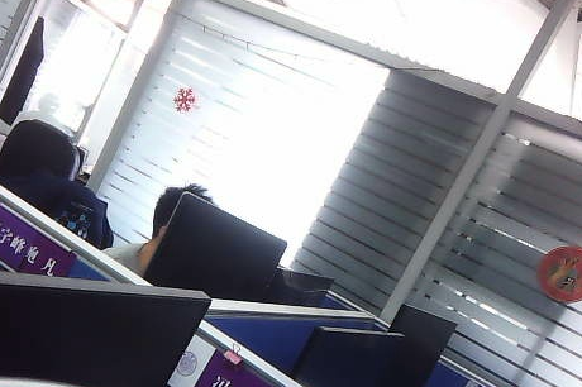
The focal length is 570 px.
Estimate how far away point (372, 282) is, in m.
1.97
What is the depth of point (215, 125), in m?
2.25
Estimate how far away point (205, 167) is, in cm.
225.6
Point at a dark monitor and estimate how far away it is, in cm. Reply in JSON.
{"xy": [213, 252], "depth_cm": 130.6}
